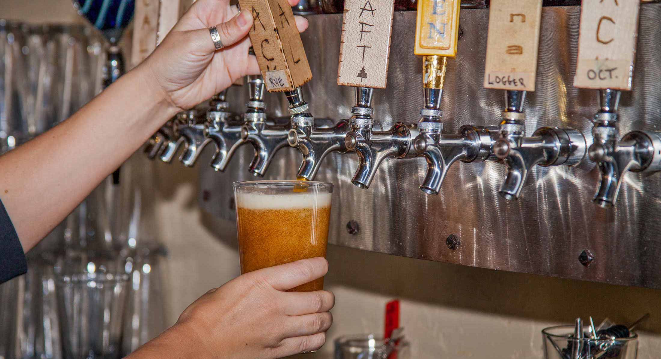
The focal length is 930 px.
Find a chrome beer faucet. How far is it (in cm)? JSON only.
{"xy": [445, 142], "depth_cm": 83.8}
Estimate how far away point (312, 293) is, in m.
0.87
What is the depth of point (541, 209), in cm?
92.0
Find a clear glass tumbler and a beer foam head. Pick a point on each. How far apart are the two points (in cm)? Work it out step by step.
Clear glass tumbler: pixel (281, 223), depth: about 86.9 cm
Beer foam head: pixel (283, 200), depth: about 87.0 cm
Difference in the image plane: about 2.1 cm
Depth difference = 87.0 - 86.9 = 0.1 cm
Total distance = sqrt(difference in the image plane^2 + depth difference^2) = sqrt(2.1^2 + 0.1^2) = 2.1 cm
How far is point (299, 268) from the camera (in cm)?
85.7
